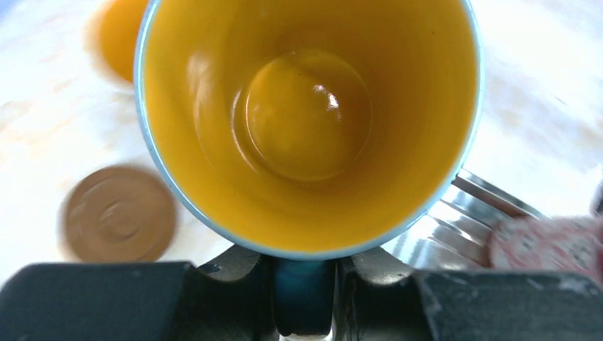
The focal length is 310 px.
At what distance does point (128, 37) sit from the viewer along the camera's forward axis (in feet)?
0.791

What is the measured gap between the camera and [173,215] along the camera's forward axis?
316mm

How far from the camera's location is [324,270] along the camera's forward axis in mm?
94

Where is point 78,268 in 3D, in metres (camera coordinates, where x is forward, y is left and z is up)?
(0.033, 0.025, -0.011)

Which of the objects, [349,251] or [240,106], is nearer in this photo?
[349,251]

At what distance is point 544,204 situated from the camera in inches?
14.44

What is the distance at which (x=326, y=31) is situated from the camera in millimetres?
118

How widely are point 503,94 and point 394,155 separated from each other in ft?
1.226

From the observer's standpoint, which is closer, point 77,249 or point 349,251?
point 349,251

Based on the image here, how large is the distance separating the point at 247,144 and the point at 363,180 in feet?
0.169

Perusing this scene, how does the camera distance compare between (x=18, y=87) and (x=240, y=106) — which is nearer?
(x=240, y=106)

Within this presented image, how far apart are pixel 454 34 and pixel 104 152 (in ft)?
1.158

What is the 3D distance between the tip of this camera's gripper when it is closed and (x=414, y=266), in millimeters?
237

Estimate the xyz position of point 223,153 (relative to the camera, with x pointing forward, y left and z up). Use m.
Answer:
(0.111, 0.030, 0.006)

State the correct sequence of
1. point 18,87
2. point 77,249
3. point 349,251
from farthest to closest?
point 18,87 > point 77,249 > point 349,251

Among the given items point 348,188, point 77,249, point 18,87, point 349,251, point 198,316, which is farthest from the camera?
point 18,87

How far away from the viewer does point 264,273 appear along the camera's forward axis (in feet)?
0.230

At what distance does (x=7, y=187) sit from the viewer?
12.09 inches

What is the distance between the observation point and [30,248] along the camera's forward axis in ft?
0.982

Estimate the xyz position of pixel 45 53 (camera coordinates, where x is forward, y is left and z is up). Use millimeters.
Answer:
(336, 290, 130)

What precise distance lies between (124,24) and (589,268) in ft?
1.331

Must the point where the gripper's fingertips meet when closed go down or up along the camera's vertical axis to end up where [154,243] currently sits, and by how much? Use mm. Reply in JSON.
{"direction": "down", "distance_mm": 54}

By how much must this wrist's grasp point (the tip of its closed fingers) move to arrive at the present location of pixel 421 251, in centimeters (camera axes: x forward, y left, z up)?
(19.0, -12.7, -7.1)

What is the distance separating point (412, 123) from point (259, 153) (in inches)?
2.54

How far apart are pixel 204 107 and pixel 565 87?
19.16 inches

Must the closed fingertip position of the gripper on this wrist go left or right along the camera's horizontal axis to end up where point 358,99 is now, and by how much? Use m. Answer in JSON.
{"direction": "right", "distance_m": 0.022}

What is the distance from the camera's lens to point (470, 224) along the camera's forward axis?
13.82 inches
